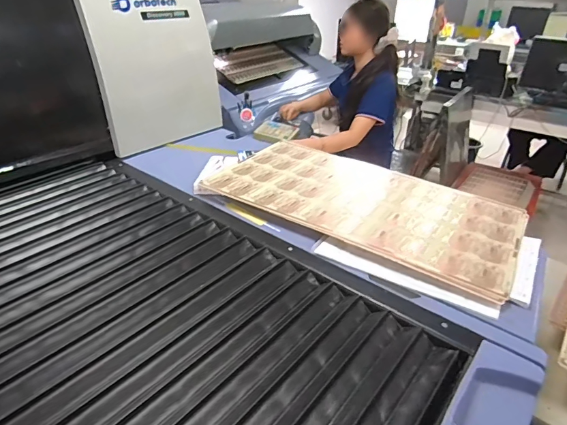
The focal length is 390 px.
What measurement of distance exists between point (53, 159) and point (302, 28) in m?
1.845

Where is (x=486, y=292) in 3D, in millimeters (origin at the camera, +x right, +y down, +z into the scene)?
(307, 121, 597)

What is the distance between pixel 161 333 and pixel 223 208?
0.324 m

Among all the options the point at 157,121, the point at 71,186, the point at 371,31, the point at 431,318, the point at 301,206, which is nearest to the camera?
the point at 431,318

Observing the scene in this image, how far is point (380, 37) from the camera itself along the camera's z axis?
5.423 feet

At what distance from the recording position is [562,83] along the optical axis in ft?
7.212

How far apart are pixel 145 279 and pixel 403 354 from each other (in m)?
0.415

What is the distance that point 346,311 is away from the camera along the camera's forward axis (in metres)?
0.594

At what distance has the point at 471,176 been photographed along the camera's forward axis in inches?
96.90

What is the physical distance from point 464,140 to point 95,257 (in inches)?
97.69

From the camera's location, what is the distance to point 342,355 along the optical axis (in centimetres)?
52.1

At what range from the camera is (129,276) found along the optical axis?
0.656 metres

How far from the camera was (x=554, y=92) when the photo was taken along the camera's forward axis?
2.267m

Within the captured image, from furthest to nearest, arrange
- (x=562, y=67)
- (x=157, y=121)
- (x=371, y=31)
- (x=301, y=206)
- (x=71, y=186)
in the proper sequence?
(x=562, y=67), (x=371, y=31), (x=157, y=121), (x=71, y=186), (x=301, y=206)

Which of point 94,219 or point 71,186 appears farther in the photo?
point 71,186

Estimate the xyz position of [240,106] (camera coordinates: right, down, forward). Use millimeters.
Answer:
(-187, -465, 1729)

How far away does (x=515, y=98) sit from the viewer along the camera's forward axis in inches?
96.74

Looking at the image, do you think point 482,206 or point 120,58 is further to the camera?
point 120,58

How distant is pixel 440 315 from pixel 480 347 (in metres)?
0.065

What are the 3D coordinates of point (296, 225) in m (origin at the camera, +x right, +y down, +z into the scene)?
(0.025, 0.025, 0.747)

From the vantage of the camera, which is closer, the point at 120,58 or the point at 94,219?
the point at 94,219

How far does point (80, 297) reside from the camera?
623 mm

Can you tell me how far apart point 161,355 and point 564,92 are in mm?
2580
